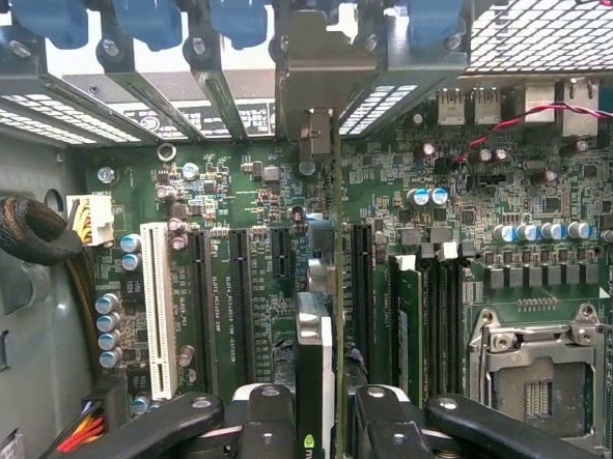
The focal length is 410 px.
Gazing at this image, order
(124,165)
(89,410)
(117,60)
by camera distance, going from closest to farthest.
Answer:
1. (117,60)
2. (89,410)
3. (124,165)

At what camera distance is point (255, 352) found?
210 mm

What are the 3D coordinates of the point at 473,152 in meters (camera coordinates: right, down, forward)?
(0.084, -0.038, 0.207)

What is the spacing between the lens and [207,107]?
0.14 meters

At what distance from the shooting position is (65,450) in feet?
0.52

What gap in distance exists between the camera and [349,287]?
210 mm

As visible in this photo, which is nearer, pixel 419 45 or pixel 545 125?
pixel 419 45

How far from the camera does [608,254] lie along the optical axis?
22.1 cm

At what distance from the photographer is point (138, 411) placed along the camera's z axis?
0.656 feet

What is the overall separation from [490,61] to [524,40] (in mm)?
23

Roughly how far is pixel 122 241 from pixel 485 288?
187 millimetres

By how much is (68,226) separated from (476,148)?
0.19m

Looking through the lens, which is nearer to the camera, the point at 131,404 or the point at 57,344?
the point at 57,344

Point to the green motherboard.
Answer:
[225, 188]

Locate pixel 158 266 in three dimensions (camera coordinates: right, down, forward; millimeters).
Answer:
(-71, 18, 193)

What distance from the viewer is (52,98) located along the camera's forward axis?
0.11 m

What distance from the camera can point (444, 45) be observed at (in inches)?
3.91

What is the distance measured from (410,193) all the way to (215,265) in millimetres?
106

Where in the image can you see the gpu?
(316,343)

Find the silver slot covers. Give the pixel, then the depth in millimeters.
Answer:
(120, 84), 104 millimeters
